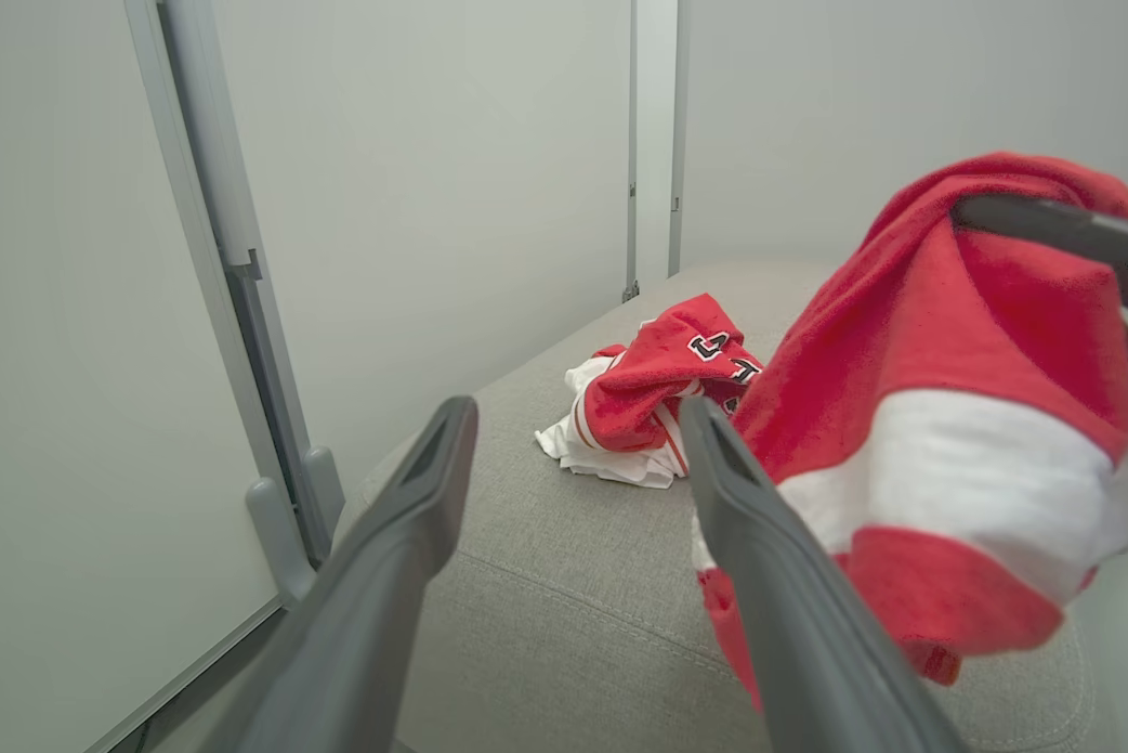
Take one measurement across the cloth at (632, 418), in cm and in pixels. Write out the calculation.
True size ≈ 16.3 cm
Opposite edges: (560, 465), (743, 347)
Size in the image = sqrt((743 - 560)^2 + (465 - 347)^2) = 218 px
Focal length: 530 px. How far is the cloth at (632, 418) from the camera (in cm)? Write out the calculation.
Distance = focal length * true size / size in the image = 530 * 16.3 / 218 = 39.6 cm
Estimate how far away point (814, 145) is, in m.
1.134
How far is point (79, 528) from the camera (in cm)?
46.4
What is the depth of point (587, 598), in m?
0.330
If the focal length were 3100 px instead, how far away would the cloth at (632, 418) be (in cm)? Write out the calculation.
Distance = focal length * true size / size in the image = 3100 * 16.3 / 218 = 231.8 cm
